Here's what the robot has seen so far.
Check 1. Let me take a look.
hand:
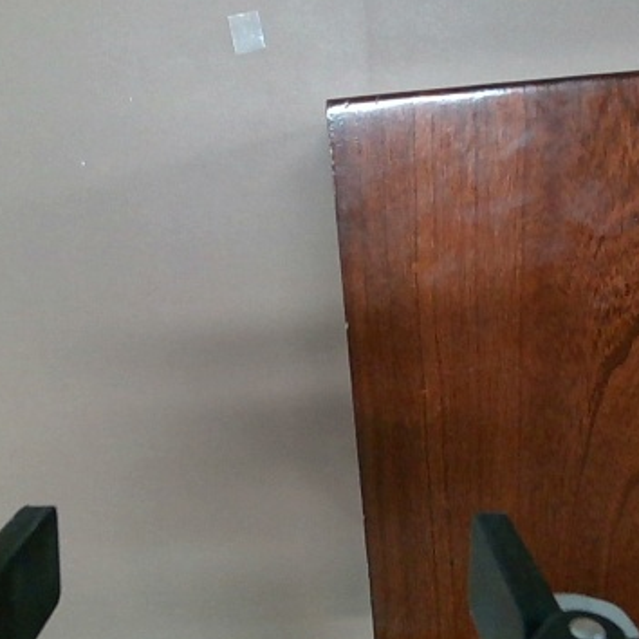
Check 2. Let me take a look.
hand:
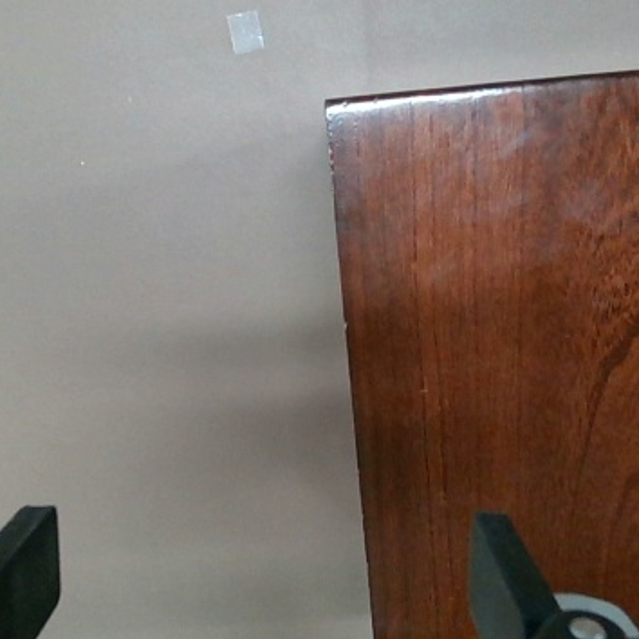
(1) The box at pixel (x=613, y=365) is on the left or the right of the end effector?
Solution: Right.
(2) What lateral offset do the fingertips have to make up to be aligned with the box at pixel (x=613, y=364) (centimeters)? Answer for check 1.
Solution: Right by 16.3 centimetres.
